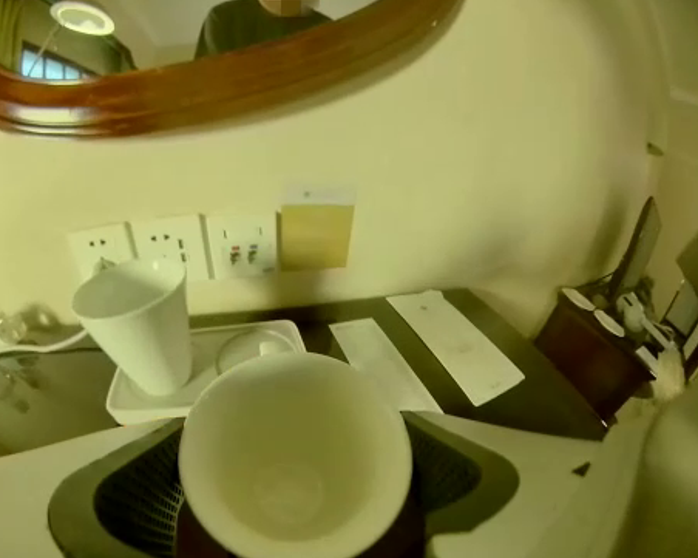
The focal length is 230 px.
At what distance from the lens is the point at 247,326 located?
0.772 feet

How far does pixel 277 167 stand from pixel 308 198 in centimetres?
5.6

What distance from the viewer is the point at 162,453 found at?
0.191 ft

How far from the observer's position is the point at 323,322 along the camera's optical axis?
1.091 feet

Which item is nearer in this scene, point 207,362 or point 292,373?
point 292,373

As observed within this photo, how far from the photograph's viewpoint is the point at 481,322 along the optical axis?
40.7cm

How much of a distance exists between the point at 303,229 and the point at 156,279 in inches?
7.79

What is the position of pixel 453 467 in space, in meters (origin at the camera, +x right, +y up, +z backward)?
(0.043, -0.069, -0.072)

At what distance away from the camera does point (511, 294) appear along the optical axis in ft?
2.147

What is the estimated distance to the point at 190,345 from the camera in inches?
6.44

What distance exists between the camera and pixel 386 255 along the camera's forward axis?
1.284 feet

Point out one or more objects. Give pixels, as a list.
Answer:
- wall (501, 142)
- mirror (178, 3)

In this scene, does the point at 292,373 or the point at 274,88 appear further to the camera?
the point at 274,88

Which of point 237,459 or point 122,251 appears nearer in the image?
point 237,459

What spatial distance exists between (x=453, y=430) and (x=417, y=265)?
1.200 feet

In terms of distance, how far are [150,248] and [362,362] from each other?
30.4 centimetres

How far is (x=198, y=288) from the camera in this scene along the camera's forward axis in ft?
0.912

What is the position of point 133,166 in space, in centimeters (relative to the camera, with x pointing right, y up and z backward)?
(-23.3, 13.8, -18.1)
